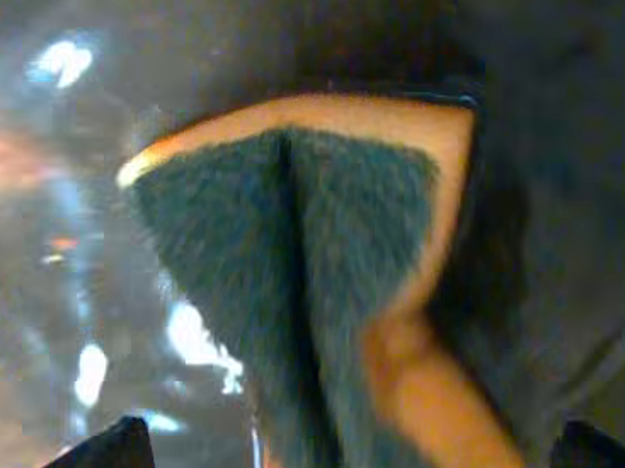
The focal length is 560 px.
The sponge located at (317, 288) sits 89 mm from the camera.
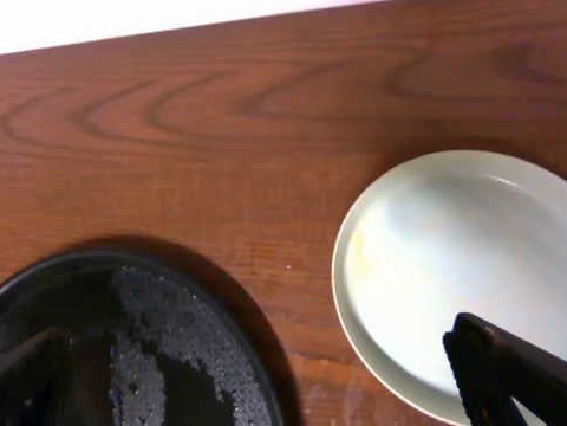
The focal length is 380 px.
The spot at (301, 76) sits 371 mm from the camera.
